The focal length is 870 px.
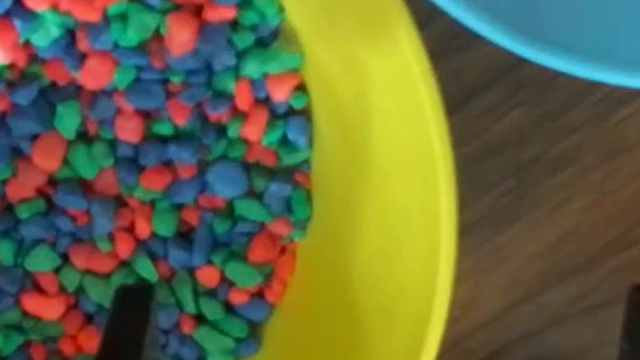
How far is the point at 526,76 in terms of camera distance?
0.726 feet

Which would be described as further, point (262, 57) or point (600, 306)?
point (600, 306)

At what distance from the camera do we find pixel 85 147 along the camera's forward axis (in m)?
0.198

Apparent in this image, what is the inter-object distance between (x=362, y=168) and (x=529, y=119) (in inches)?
2.22

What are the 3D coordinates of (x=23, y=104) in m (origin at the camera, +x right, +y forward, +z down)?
(-0.068, 0.192, -0.017)

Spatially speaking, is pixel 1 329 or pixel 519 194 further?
pixel 519 194

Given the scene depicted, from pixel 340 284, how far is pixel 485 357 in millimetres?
70

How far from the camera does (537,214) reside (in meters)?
0.238

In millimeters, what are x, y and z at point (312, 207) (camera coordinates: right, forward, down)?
(-2, 211, 7)

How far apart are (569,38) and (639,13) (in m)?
0.022

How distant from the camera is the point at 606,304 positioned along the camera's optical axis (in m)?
0.255

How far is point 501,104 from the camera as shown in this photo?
0.223 meters

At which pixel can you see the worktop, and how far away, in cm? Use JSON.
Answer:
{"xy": [533, 212], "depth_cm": 23.7}

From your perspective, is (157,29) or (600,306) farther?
(600,306)

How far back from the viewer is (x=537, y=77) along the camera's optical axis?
0.730 feet

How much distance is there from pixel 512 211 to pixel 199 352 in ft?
0.296

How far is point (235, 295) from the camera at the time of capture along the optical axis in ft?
0.705

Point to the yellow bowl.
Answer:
(372, 162)

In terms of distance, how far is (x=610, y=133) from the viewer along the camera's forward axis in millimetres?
234
